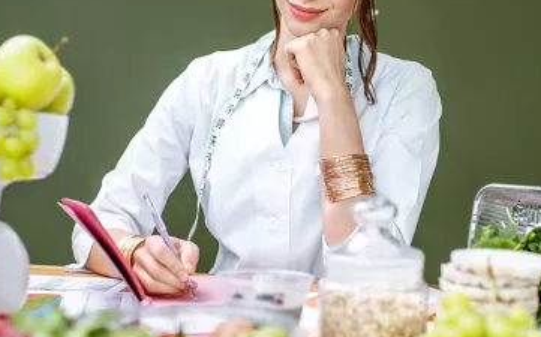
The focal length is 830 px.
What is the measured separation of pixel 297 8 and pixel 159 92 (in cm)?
187

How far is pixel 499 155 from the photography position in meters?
3.73

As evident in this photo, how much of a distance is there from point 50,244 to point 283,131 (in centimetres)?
204

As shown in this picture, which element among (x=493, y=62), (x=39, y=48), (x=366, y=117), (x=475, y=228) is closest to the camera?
(x=39, y=48)

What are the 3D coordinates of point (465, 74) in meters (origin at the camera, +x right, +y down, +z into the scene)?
(0.89, -0.43, 3.73)

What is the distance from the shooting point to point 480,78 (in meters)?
3.73

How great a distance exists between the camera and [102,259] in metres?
1.85

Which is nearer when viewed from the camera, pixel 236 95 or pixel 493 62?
pixel 236 95

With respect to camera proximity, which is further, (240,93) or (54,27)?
(54,27)

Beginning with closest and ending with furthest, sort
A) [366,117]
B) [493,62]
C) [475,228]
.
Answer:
[475,228], [366,117], [493,62]

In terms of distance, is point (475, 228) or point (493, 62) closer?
point (475, 228)

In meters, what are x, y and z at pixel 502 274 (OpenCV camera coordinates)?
(0.33, 0.15, 1.17)

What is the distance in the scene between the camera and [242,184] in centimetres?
222

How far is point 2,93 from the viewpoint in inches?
44.5

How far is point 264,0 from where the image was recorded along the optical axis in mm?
3777

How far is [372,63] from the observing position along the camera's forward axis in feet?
7.20

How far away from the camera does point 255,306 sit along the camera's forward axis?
126 centimetres

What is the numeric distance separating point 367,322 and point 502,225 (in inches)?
29.9

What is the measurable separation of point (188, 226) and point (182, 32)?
888mm

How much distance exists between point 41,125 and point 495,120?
2895mm

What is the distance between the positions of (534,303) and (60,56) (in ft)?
10.0

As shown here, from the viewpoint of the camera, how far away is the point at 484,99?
147 inches

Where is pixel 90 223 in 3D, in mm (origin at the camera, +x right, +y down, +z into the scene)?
(-289, 89, 1359)
